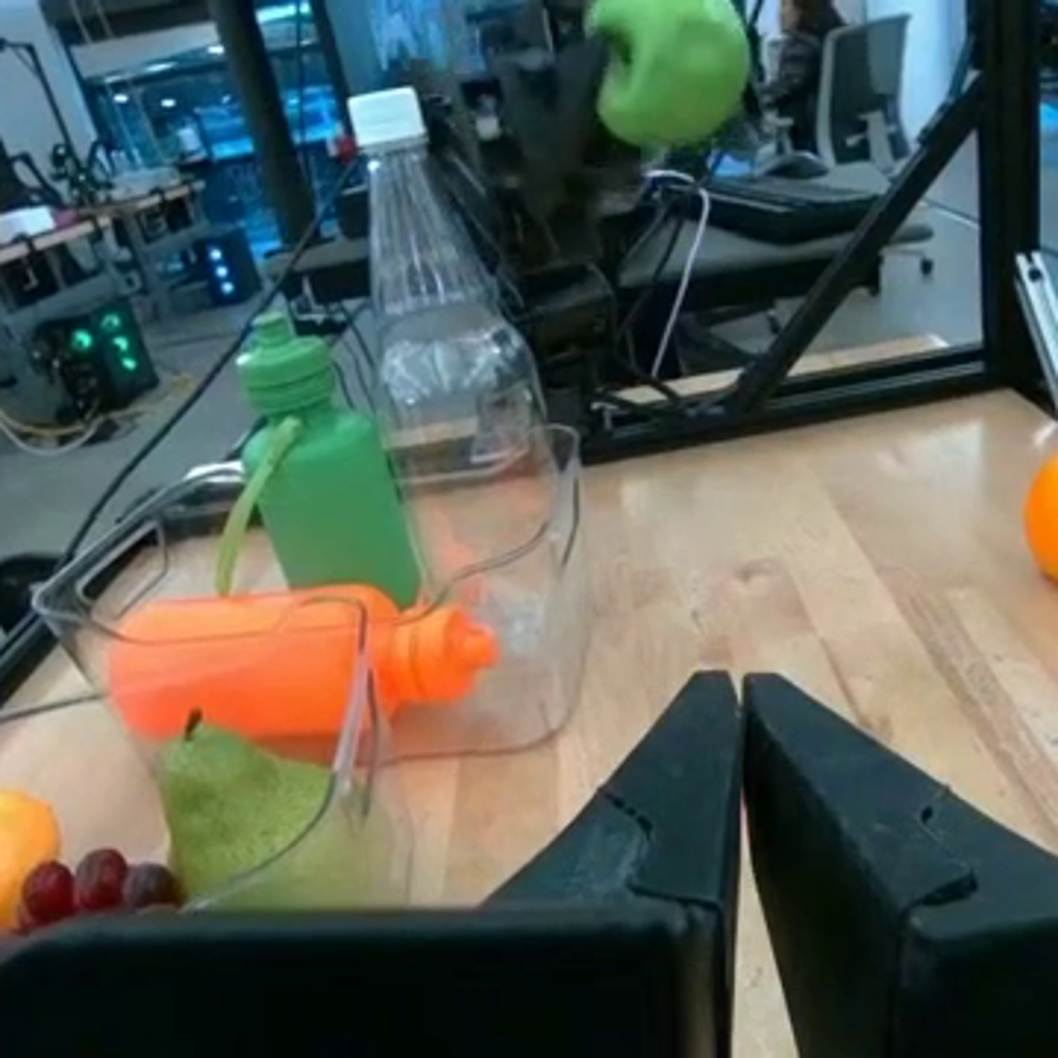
Should the camera swing right or left to carry the green bottle at [330, 504] away from the centre of the view? Answer: Right.
Sharing only one half of the picture, right or left, which half would mostly show the green bottle at [330, 504]? Answer: Left.
To protect a centred gripper from the pull-tab lid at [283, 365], on which side should a bumper pad go, right or left? Answer: Left.
If x were measured leftward from the right edge, which of the pull-tab lid and the image centre would have the higher x, the centre or the object? Answer: The object.
